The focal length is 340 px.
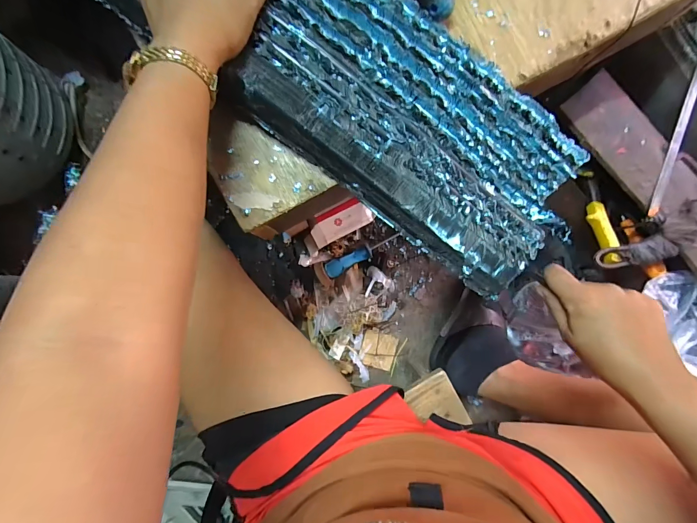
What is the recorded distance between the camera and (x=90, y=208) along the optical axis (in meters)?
0.186

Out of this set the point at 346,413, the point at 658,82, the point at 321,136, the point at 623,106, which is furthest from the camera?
the point at 658,82

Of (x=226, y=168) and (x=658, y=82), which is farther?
(x=658, y=82)

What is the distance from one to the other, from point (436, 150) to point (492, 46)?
13.8 cm

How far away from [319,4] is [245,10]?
2.77 inches

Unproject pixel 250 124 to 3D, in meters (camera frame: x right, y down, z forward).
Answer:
(-0.096, -0.135, 0.337)

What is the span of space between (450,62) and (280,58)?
0.512ft

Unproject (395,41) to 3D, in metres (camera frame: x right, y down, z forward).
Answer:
(0.043, -0.202, 0.316)

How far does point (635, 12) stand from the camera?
1.198ft

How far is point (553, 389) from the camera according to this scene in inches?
18.85

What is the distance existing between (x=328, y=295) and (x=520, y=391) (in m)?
0.348

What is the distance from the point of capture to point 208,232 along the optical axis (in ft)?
1.361

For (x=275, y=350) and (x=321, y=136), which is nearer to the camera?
(x=321, y=136)

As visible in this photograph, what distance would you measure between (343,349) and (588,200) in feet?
1.618

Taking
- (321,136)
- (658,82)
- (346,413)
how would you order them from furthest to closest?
(658,82) → (346,413) → (321,136)

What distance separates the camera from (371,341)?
0.661m

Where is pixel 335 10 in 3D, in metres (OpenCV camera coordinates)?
(-0.012, -0.228, 0.311)

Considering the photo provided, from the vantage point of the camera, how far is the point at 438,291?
68.1 cm

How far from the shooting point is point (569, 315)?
32.5 cm

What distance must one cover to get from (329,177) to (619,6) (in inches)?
14.27

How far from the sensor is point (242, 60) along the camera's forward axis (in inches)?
12.01

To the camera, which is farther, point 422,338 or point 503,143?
point 422,338

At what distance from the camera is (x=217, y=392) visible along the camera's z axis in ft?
1.246
